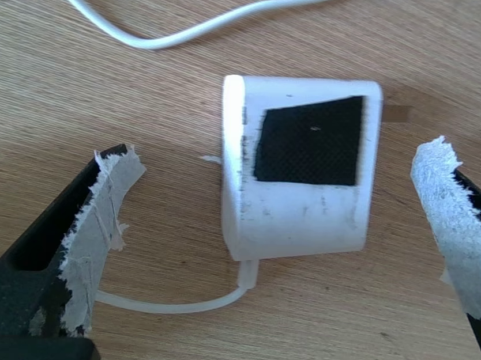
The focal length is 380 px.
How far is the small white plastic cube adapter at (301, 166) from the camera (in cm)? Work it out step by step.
Physical size ≈ 5.8 cm
Endpoints: (301, 254), (302, 78)
Size in pixels = √((302 − 301)² + (254 − 78)²) = 176 px
Depth = focal length × physical size ÷ size in pixels = 380 × 5.8 ÷ 176 = 12.5 cm
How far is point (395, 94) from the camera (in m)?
0.149
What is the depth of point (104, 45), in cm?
12.7
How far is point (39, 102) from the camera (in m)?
0.127
